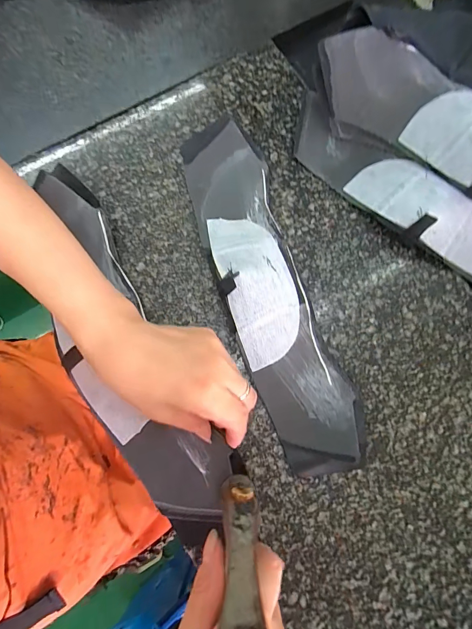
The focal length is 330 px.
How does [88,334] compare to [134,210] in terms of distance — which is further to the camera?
[134,210]

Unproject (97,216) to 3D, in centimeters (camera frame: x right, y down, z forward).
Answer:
(-12.9, -9.1, 32.1)

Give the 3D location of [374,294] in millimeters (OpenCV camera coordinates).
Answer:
(134, -19, 319)

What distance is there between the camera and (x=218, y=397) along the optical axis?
0.224 metres

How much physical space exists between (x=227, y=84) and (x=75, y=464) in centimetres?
44.7

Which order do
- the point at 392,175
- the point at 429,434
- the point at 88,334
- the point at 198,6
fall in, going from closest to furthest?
the point at 88,334, the point at 429,434, the point at 392,175, the point at 198,6

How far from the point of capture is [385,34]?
0.269 metres

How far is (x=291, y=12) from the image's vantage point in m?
0.401

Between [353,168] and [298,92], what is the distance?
115 millimetres

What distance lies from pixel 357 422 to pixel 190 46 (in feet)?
1.441

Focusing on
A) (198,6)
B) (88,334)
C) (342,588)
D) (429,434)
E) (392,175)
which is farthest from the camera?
(198,6)

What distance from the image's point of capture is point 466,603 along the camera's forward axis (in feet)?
0.830

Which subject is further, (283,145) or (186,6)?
(186,6)

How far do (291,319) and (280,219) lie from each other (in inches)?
4.45

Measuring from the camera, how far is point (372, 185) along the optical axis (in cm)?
33.0

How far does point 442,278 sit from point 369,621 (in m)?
0.304

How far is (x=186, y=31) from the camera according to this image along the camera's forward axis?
0.399 metres

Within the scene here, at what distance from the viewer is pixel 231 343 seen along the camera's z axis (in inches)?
12.08

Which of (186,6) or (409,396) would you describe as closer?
(409,396)

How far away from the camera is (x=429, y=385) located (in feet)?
0.974

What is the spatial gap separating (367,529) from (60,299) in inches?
11.72

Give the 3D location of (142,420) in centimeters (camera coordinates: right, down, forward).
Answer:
(-7.8, 8.9, 27.6)

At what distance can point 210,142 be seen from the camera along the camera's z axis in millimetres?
350
